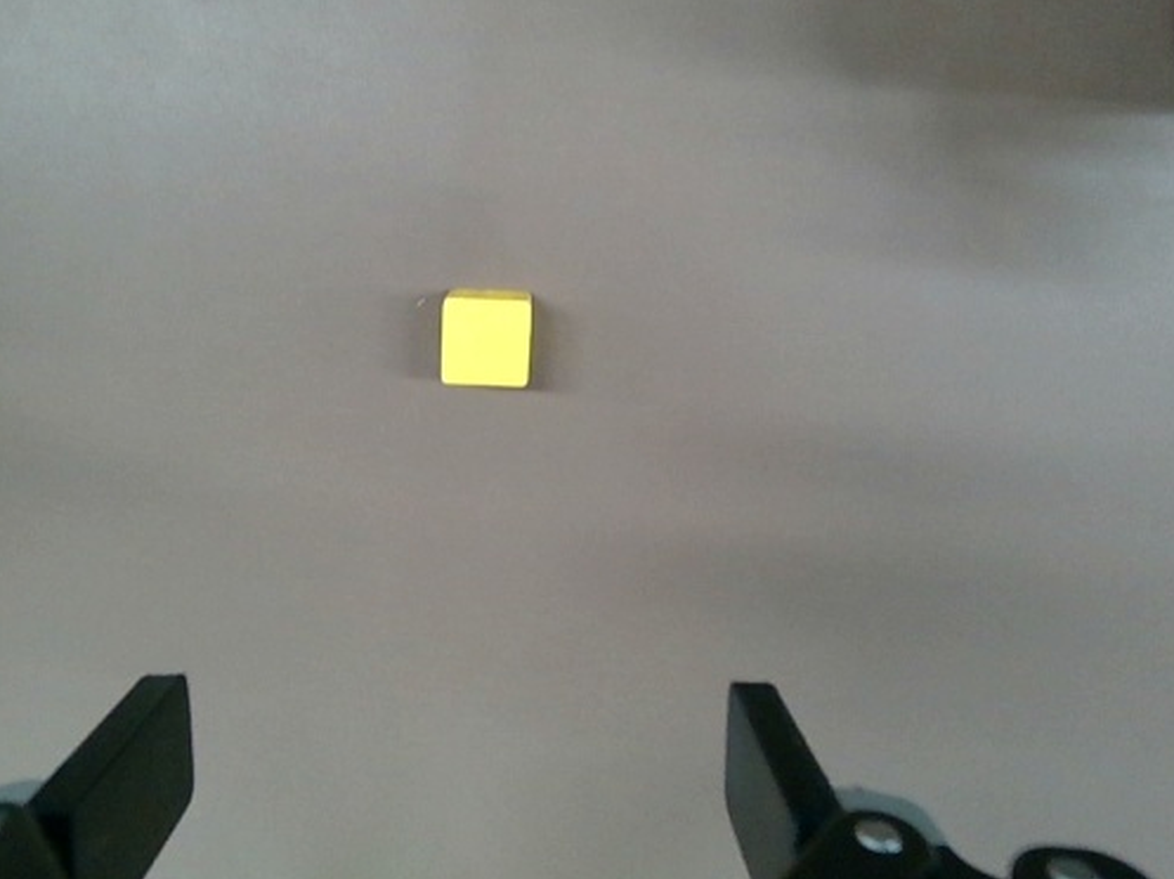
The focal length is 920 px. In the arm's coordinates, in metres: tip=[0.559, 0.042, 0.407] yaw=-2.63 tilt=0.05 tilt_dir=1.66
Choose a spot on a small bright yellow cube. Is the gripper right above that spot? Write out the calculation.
Small bright yellow cube: at (487, 322)
Spot straight below the gripper: (516, 372)
Offset right in the image ~ -0.016 m
Offset up in the image ~ 0.029 m
Image right, in the arm's axes = (cos(yaw), sin(yaw)) = (cos(-2.63), sin(-2.63)) = (-0.872, -0.490)
Image up, in the arm's axes = (-sin(yaw), cos(yaw)) = (0.490, -0.872)
Move = offset right * image right + offset up * image up = -0.016 * (-0.872, -0.490) + 0.029 * (0.490, -0.872) = (0.028, -0.017) m
Target = tip + move = (0.559, 0.042) + (0.028, -0.017) = (0.587, 0.025) m
Distance to move = sqrt(0.028**2 + (-0.017)**2) = 0.033 m
Lined up (within 0.02 m)? 0.033 >= 0.02, so no
